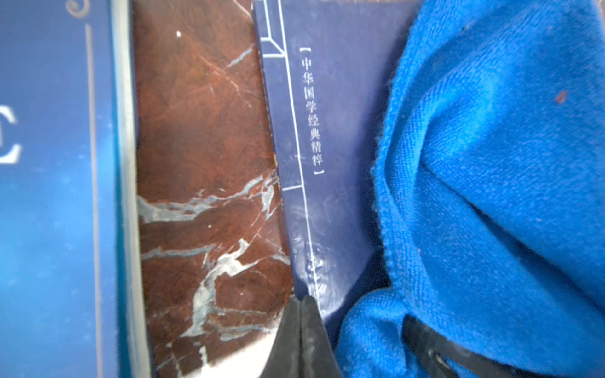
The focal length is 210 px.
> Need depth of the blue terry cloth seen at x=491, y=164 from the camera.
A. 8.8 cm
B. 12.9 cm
A
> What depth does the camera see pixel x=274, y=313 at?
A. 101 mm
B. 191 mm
A
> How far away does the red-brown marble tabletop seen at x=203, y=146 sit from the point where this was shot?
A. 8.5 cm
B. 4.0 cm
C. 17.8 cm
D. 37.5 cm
A
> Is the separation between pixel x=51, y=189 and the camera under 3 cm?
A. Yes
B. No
B
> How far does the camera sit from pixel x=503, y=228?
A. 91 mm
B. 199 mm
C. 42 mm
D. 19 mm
A
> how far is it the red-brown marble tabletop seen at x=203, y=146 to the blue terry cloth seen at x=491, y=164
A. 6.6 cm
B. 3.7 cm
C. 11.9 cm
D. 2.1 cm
C
